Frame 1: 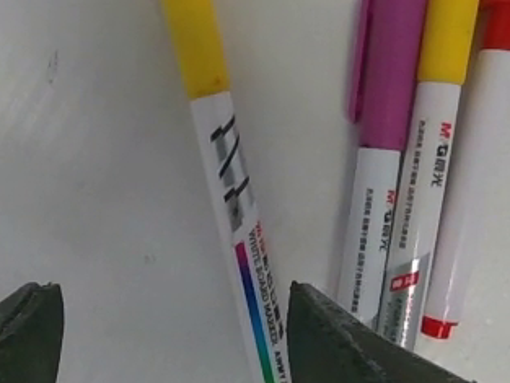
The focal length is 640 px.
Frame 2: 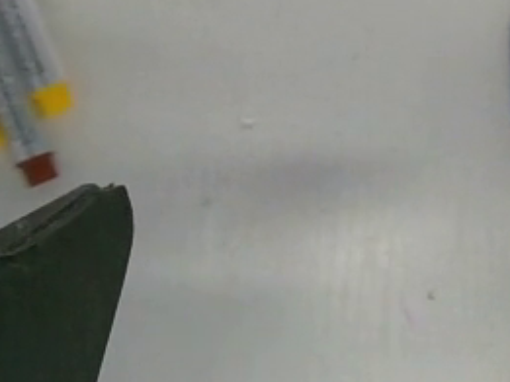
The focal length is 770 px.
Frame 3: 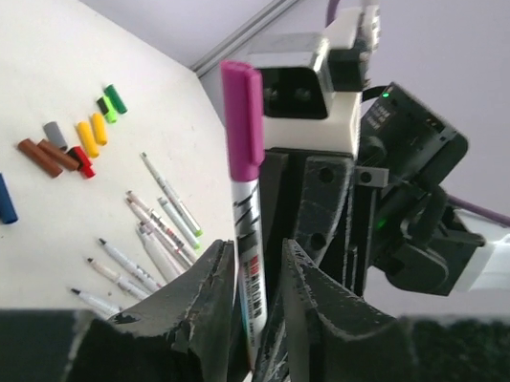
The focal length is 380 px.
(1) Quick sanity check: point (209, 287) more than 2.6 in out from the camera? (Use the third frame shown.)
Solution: Yes
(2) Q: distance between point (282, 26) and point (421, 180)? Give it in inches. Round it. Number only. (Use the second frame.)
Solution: 3
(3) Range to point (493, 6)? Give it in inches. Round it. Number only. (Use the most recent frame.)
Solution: 28
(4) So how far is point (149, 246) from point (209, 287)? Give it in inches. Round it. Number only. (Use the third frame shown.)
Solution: 13
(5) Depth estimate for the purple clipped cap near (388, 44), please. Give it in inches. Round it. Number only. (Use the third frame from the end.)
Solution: 6
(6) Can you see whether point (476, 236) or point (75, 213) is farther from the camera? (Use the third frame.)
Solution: point (75, 213)
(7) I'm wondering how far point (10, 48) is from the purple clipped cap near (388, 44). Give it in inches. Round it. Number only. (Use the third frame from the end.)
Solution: 4
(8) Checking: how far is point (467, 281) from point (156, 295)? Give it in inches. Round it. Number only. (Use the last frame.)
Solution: 11
